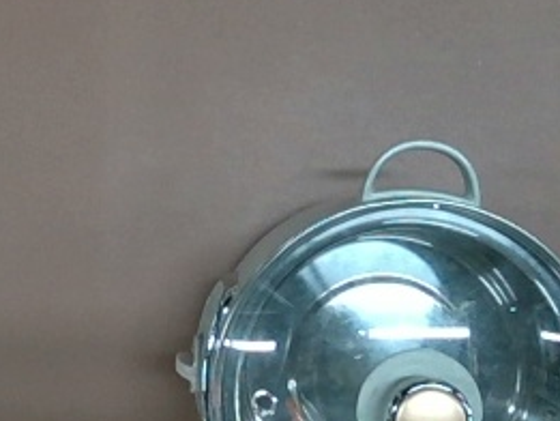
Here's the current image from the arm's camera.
Input: In this picture, how far from the camera is the point at column 185, row 200?
Output: 24.7 in
Input: In this picture, how far from the camera is the point at column 460, row 370?
Output: 18.7 in
Input: Give me the range from the camera to the point at column 451, row 398.
Output: 17.9 in
Input: What's the z-distance of the point at column 200, row 20 from the camera?
Output: 24.8 in
